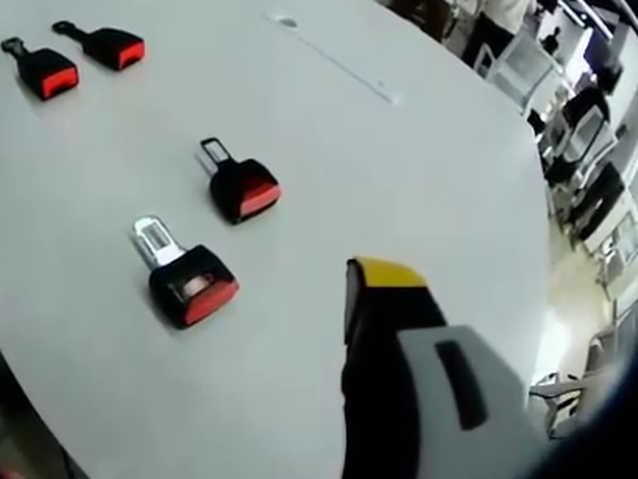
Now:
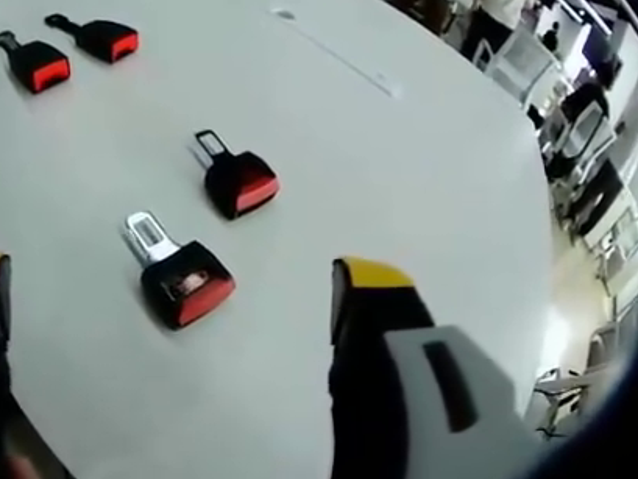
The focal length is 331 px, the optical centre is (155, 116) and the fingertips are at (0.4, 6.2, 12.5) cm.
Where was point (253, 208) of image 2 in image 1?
[256, 213]
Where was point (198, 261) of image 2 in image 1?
[204, 264]
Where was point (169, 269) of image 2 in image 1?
[175, 272]
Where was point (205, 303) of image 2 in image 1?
[209, 304]
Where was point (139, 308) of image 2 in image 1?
[147, 309]
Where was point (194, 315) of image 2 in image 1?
[198, 316]
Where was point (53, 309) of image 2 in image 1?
[60, 312]
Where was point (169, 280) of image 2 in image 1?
[176, 283]
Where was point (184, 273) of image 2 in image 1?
[190, 276]
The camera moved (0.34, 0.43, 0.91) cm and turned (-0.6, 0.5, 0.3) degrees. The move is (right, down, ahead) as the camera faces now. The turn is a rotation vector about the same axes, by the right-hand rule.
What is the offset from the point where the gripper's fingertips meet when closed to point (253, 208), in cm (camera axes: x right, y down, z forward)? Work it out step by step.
Match in image 1: (256, 213)
Lens distortion: small
Corrected for the turn = (256, 213) rotated by (0.6, -0.5, -0.3) degrees = (253, 208)
Shift in x = 253 - 253 = 0 px, too small to triangulate
Depth ≈ 24.6 cm
Right of the camera ≈ 7.7 cm
Down from the camera ≈ 7.2 cm
Offset = (right, down, depth) - fingertips = (7.7, 7.2, 24.6) - (0.4, 6.2, 12.5) = (7.3, 1.0, 12.1) cm
Between the fingers? no
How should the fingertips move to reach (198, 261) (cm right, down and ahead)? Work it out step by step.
Match in image 1: (204, 264)
Lens distortion: small
Corrected for the turn = (204, 264) rotated by (0.6, -0.5, -0.3) degrees = (202, 259)
Shift in x = 202 - 198 = 4 px, too small to triangulate
Depth ≈ 19.1 cm
Right of the camera ≈ 2.7 cm
Down from the camera ≈ 9.0 cm
Offset = (right, down, depth) - fingertips = (2.7, 9.0, 19.1) - (0.4, 6.2, 12.5) = (2.3, 2.8, 6.6) cm
Between the fingers? no
